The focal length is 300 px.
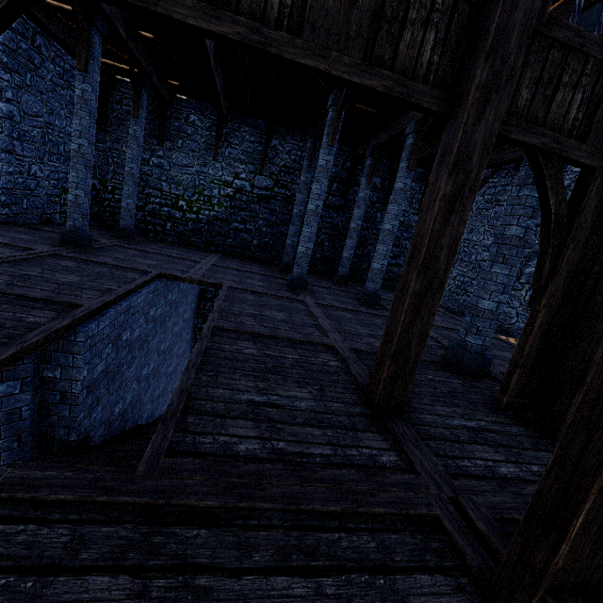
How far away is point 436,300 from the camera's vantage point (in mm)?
2953

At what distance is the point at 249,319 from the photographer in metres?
5.37

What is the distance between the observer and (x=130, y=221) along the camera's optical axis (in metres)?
11.0

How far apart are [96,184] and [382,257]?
12.2m

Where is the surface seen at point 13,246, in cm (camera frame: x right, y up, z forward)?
(-623, 119, 653)

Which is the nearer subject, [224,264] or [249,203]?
[224,264]

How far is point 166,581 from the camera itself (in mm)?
1387

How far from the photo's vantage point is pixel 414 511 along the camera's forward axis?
2057 millimetres

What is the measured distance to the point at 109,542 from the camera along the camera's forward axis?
149 centimetres

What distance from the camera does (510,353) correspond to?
743cm

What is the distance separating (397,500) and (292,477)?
75cm

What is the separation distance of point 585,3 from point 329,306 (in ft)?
21.6

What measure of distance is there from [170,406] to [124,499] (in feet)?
2.92

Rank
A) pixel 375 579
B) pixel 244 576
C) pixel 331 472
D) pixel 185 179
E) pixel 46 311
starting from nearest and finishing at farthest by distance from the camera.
1. pixel 244 576
2. pixel 375 579
3. pixel 331 472
4. pixel 46 311
5. pixel 185 179

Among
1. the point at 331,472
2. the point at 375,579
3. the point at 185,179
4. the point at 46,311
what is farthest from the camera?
the point at 185,179

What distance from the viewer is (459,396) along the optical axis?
420 cm

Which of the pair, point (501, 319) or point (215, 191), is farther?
point (215, 191)

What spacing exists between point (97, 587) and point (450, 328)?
910cm

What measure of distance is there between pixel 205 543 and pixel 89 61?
32.4 ft

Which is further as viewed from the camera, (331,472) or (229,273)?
(229,273)

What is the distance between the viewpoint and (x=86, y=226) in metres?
8.08

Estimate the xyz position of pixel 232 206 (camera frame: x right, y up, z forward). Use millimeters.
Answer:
(-3174, 4340, 13820)

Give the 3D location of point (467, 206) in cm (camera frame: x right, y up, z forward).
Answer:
(152, 87, 276)
